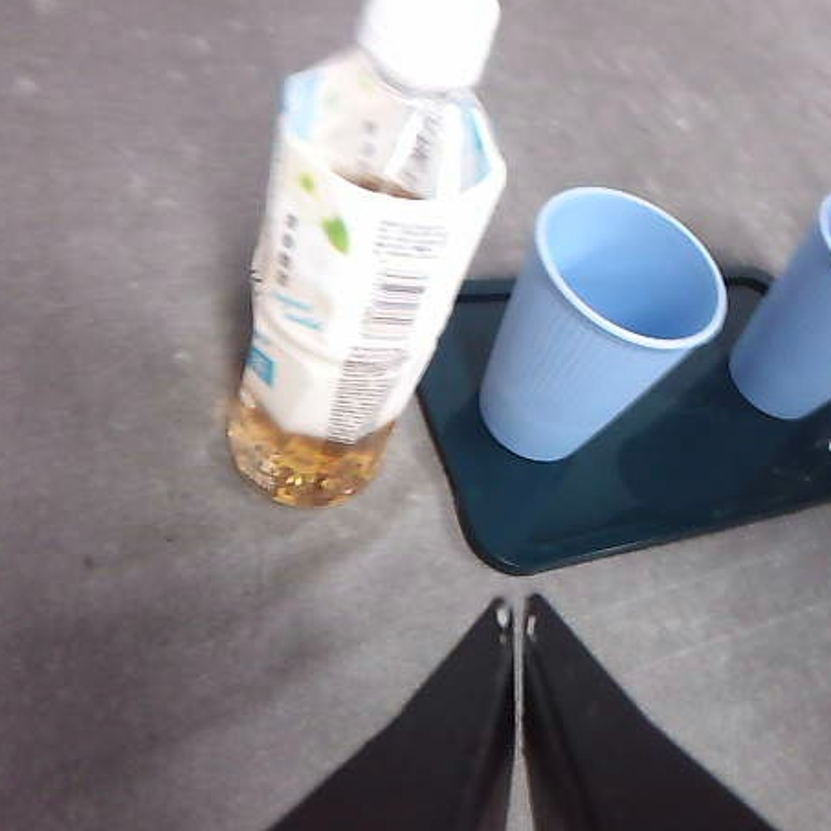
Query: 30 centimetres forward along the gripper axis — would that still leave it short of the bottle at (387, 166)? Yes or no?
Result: No.
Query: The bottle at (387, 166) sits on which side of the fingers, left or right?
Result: Going by the photo, left.
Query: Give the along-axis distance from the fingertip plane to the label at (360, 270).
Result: Approximately 124 millimetres.
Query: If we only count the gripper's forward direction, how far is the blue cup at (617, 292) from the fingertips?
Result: 270 millimetres more.
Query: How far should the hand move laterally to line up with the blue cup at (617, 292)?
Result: 44 millimetres to the right or so.
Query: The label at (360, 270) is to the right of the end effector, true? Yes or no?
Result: No.
